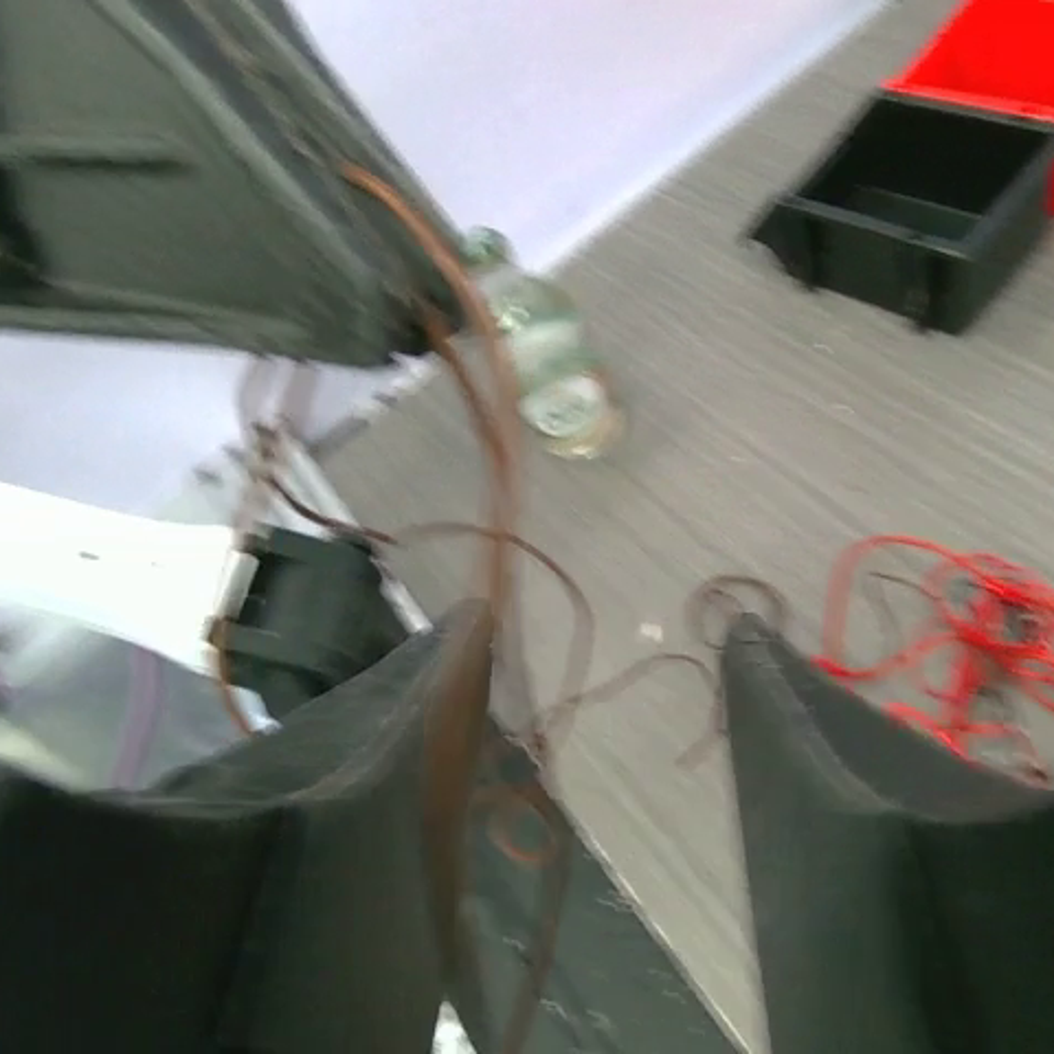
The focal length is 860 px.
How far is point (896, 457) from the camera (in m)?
0.51
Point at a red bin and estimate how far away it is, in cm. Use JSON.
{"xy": [1044, 60], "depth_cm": 60.2}
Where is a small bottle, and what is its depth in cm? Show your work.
Position in the image: (569, 407)
Opposite edges: (512, 352), (582, 325)
Span in pixels = sqrt((582 - 512)**2 + (352 - 325)**2) = 75 px
Actual span ~ 4.7 cm
Depth = focal length * actual span / span in pixels = 860 * 4.7 / 75 = 53.9 cm
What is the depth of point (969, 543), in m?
0.47
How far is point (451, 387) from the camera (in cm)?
67.1
